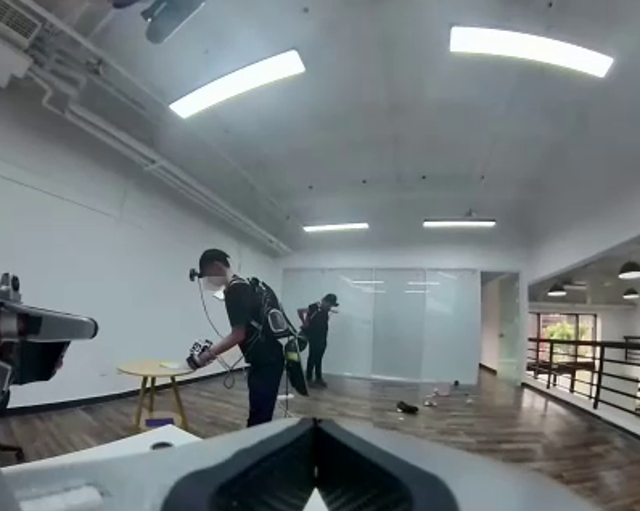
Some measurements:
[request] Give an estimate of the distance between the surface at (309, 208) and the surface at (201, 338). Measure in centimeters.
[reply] around 316.5 cm
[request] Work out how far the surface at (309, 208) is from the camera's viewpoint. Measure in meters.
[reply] around 4.988 m
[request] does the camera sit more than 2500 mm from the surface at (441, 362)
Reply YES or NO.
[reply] YES
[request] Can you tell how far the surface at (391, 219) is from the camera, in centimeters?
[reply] around 498.6 cm
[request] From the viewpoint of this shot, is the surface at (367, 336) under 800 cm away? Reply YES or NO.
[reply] YES
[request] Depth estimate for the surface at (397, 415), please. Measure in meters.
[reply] around 2.352 m
